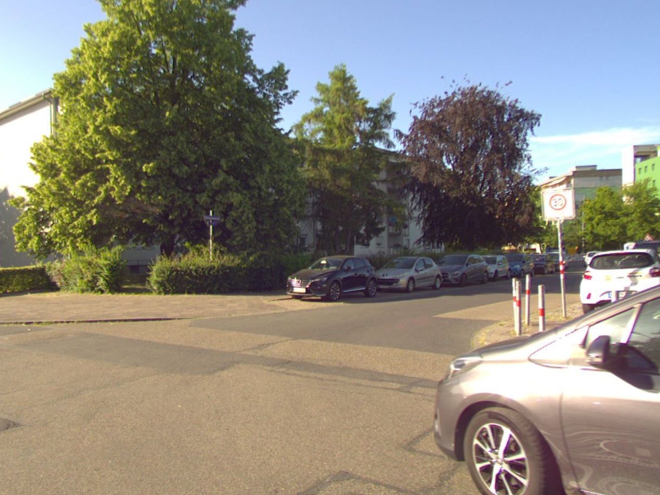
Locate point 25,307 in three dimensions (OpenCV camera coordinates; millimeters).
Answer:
(-9597, 1845, 16004)

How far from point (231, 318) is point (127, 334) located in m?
3.64

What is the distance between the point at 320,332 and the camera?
10.7m

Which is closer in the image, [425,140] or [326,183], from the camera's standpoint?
[326,183]

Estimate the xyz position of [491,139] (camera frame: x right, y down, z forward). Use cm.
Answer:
(1798, -1185, 6513)

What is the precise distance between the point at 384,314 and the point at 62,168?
17831 millimetres

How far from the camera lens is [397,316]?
13.8 m

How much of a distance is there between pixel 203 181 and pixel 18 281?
9396 millimetres

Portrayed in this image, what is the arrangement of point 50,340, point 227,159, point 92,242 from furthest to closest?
point 227,159 > point 92,242 > point 50,340

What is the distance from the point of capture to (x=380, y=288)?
76.1ft

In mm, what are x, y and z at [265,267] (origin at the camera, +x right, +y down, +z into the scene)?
(-2647, 805, 22166)

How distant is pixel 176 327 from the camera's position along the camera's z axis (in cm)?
1142

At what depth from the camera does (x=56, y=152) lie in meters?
22.2

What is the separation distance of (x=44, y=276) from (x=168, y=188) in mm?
7272

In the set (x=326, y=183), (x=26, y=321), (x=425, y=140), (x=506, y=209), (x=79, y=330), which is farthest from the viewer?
(x=425, y=140)

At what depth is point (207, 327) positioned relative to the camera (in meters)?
11.5

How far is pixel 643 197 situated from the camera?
8404 cm

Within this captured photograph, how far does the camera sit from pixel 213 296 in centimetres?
1961

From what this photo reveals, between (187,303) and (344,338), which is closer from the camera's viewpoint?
(344,338)

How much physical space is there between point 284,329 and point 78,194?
15475 mm

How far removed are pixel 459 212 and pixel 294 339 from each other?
51.9m

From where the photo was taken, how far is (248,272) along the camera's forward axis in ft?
70.8

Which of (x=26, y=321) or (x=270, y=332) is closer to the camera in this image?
(x=270, y=332)
